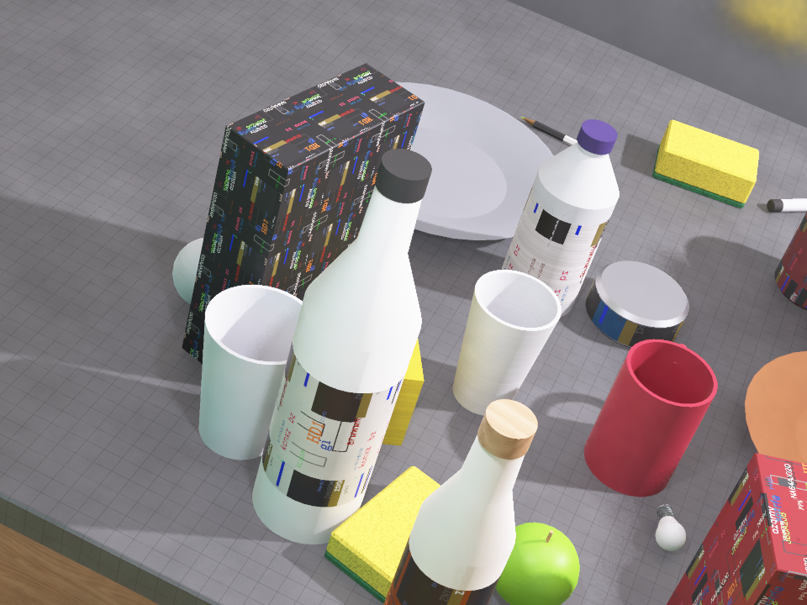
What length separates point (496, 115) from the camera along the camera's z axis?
1446 mm

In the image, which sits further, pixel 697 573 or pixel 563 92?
pixel 563 92

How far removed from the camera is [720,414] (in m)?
1.219

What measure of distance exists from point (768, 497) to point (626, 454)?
0.214 m

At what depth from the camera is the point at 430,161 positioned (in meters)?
1.386

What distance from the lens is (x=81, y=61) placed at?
4.517ft

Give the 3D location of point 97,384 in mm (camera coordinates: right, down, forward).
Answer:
(-225, 60, 1074)

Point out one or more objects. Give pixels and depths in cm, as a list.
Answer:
- bottle (468,518): 83.8 cm

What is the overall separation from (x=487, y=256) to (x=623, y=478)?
0.275m

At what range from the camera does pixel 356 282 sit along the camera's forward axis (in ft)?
2.890

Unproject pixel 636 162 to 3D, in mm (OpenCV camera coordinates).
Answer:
(236, -141, 1480)

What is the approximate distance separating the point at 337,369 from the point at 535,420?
0.146 m

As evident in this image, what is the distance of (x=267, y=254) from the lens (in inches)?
40.00

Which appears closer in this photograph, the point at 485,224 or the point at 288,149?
the point at 288,149

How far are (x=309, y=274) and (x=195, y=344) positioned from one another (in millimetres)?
106

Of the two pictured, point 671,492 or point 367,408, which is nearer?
point 367,408

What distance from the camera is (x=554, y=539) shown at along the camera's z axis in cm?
99.2

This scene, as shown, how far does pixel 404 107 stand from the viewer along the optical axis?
1059 millimetres
